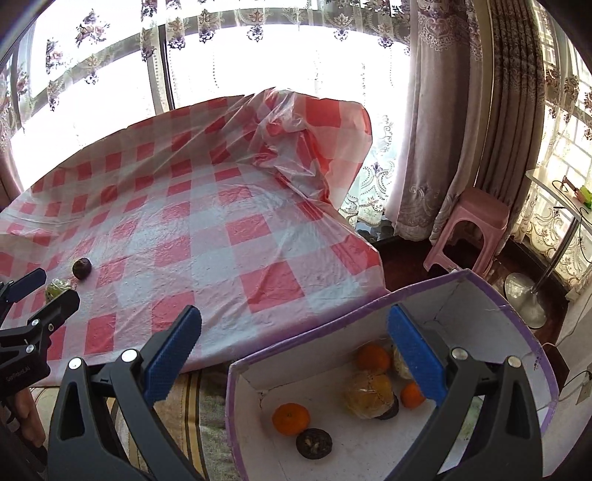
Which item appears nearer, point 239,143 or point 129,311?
point 129,311

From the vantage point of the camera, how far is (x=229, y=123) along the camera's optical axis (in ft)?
1.676

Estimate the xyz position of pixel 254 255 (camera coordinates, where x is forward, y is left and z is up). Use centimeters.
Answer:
(27.8, 4.9, -1.4)

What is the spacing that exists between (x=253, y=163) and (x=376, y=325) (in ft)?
1.388

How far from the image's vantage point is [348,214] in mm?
1131

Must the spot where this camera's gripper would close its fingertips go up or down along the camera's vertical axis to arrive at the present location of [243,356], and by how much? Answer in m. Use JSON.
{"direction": "down", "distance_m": 0.068}

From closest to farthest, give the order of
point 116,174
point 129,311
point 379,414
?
1. point 379,414
2. point 129,311
3. point 116,174

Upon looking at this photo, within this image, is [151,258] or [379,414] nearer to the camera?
[379,414]

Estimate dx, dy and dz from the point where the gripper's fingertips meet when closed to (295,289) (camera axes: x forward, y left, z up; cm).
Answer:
(10.6, 0.1, -1.2)

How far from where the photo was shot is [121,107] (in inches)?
20.19

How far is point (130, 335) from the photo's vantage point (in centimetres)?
18.9

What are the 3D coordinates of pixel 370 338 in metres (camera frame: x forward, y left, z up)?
(0.255, -0.094, -0.118)

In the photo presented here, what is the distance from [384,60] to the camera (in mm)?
653

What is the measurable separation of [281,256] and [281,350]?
118 millimetres

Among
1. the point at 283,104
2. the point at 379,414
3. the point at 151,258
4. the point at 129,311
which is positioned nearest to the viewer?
the point at 379,414

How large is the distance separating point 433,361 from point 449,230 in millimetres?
1136

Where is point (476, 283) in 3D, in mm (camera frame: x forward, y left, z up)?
(221, -232, -51)

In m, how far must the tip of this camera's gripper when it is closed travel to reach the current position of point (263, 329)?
0.089

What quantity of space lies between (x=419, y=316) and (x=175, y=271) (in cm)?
33.5

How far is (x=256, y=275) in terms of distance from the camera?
253 millimetres

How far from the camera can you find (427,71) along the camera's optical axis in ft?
1.897

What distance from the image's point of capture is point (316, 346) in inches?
8.17

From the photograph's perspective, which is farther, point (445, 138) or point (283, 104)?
point (445, 138)

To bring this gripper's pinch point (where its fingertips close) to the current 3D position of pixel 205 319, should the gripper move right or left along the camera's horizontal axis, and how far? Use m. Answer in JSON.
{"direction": "left", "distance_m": 0.091}

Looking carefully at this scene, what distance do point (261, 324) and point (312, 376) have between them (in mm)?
123

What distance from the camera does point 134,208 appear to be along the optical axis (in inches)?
16.07

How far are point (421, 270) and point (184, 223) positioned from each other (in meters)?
1.204
